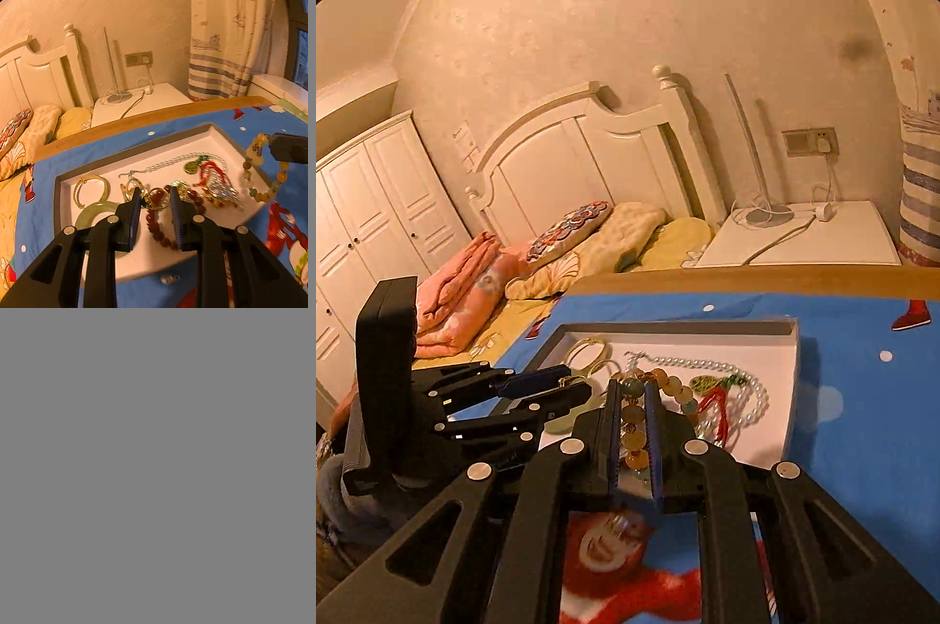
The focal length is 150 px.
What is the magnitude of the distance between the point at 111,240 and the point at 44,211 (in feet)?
0.677

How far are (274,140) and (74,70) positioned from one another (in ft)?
3.103

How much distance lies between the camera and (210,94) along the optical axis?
0.709 m

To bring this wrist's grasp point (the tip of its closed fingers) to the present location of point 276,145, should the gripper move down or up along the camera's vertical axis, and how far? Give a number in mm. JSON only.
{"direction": "up", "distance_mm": 43}

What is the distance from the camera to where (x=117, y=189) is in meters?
0.209

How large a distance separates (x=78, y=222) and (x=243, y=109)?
44.8 cm

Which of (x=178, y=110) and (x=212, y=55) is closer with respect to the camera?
(x=178, y=110)

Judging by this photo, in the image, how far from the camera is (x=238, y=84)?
49.5cm

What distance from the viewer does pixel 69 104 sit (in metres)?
0.809

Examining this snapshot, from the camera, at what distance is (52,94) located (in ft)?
2.377

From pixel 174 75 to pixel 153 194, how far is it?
38.76 inches

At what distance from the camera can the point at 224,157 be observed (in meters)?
0.231

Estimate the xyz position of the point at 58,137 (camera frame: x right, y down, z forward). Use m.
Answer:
(-0.502, -0.090, 0.646)

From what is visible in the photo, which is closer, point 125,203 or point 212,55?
point 125,203

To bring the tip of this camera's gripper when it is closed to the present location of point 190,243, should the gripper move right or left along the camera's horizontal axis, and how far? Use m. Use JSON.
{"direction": "right", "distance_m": 0.018}

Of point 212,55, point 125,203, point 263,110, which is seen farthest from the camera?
point 212,55

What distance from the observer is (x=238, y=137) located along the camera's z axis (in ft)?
0.873

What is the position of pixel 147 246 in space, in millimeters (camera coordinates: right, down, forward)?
(-7, 109, 148)

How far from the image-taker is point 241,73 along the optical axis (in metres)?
0.453

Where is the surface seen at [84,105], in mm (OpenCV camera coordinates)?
(-456, -319, 848)

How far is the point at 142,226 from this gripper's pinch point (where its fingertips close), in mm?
67

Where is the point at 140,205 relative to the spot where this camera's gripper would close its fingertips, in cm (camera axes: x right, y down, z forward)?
(-1.2, 0.2, -2.6)

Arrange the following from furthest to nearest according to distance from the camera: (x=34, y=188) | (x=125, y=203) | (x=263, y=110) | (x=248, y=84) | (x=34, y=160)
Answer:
(x=248, y=84)
(x=263, y=110)
(x=34, y=160)
(x=34, y=188)
(x=125, y=203)

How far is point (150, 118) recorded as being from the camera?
1.125 ft

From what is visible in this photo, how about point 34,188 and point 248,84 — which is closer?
point 34,188

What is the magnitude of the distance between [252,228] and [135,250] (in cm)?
15.4

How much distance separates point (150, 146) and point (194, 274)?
0.640 ft
